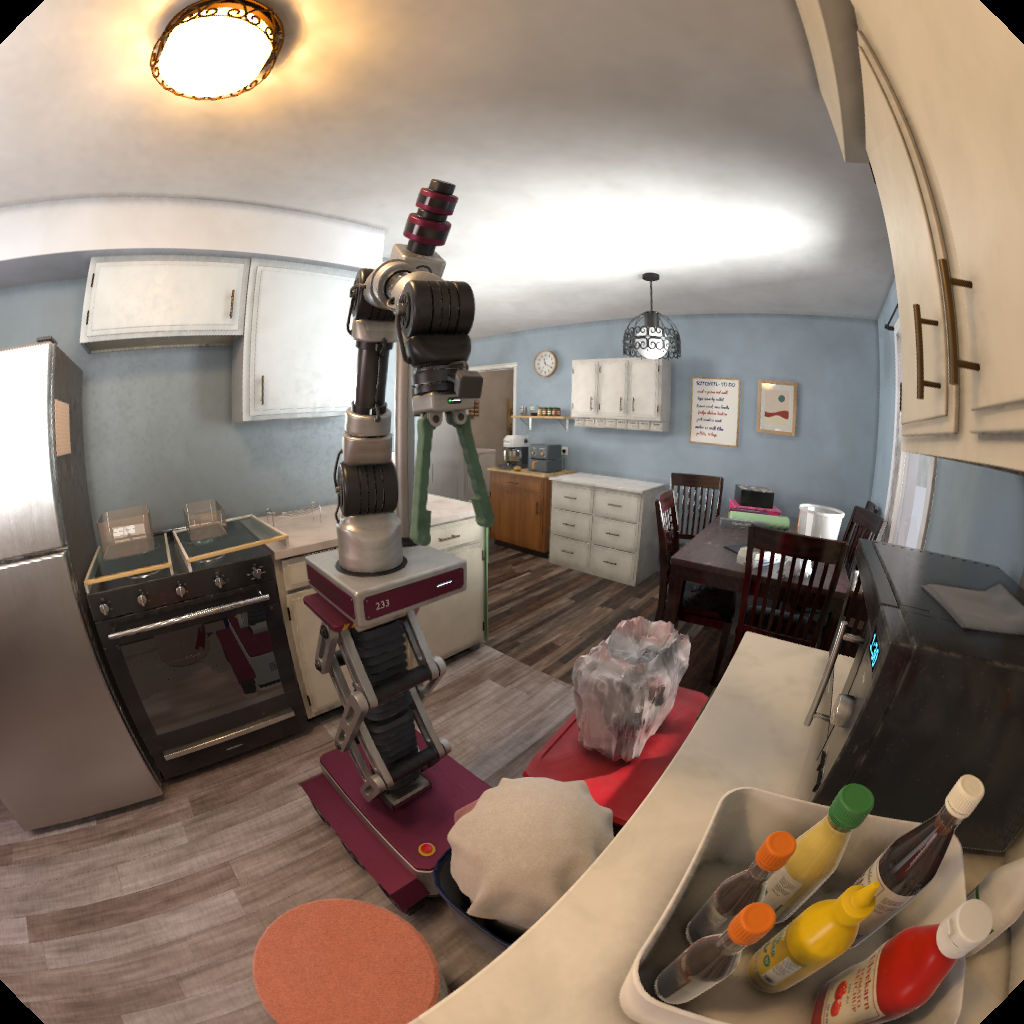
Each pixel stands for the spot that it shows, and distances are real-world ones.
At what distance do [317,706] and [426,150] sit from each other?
2.337 m

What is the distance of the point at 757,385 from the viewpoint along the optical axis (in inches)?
115.91

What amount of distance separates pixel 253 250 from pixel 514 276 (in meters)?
1.804

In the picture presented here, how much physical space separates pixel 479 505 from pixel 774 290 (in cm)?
292.9

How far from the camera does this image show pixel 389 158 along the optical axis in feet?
3.691

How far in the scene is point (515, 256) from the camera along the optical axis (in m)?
2.239

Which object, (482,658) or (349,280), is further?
(482,658)

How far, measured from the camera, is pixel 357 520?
83.3cm

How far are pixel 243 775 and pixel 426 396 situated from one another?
5.948 feet

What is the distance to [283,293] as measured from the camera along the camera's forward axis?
1.527 meters

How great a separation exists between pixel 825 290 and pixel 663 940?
125.45 inches

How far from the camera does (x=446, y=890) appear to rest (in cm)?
77.9

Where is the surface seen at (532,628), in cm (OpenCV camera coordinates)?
(14.0, 79.4, 277.2)

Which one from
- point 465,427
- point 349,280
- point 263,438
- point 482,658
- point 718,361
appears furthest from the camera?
point 718,361

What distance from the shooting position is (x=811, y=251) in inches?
58.94

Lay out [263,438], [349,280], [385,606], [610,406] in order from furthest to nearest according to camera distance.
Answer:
[610,406]
[263,438]
[349,280]
[385,606]

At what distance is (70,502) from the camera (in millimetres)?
870

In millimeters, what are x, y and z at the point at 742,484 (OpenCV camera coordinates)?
(1960, -234, 3182)

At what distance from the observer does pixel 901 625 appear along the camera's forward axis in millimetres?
312

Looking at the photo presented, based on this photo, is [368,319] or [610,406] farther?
[610,406]

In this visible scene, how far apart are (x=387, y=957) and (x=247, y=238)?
2.399 metres

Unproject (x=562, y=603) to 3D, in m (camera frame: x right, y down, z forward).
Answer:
(0.391, 0.709, 3.169)

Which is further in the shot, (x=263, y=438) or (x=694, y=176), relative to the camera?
(x=263, y=438)
